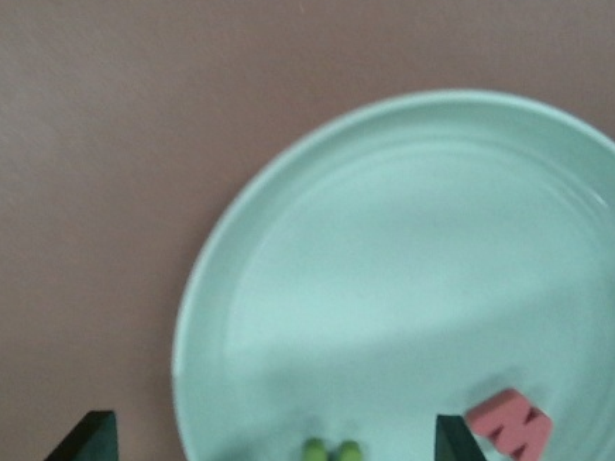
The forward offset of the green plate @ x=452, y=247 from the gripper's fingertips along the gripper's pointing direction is 2.1 in.
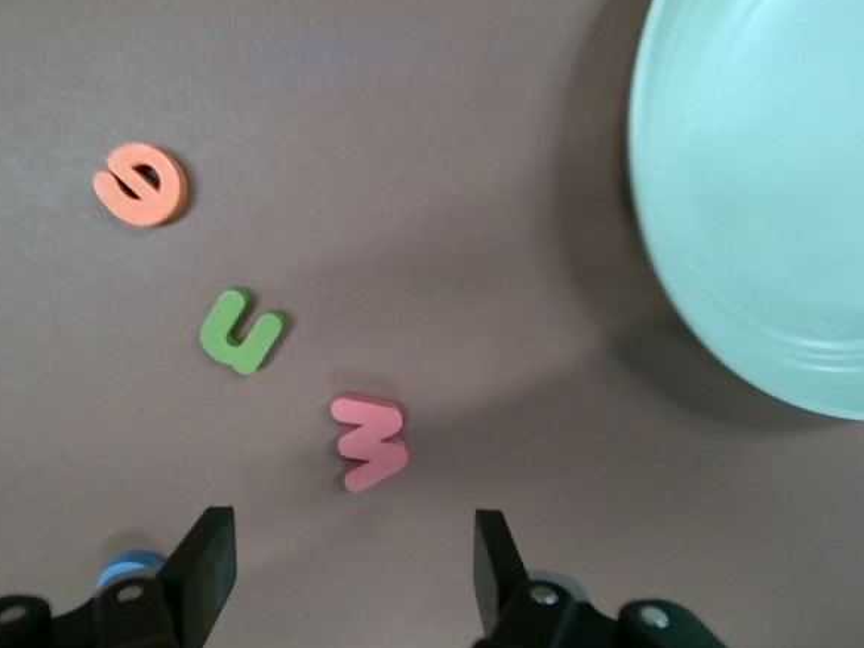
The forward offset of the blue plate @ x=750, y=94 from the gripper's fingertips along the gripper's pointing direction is 1.4 in.
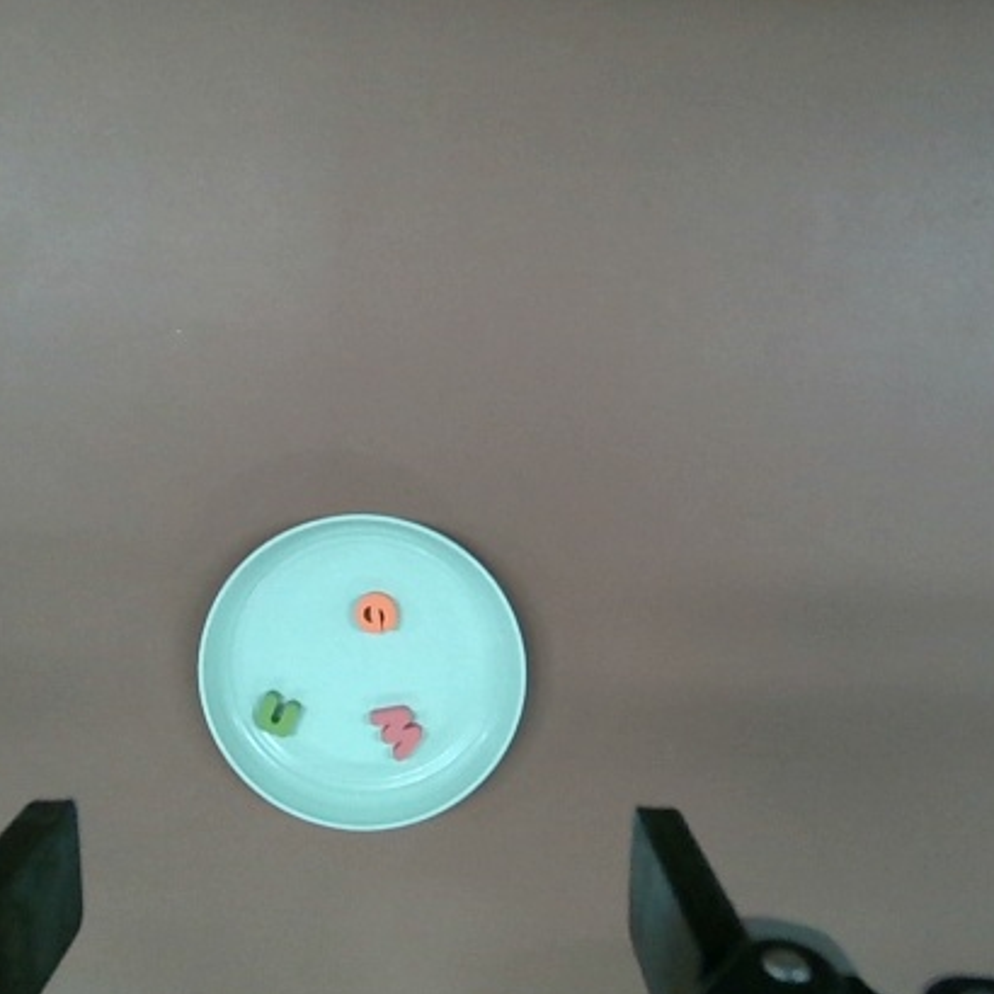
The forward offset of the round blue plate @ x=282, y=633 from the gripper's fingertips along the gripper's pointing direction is 16.3 in.
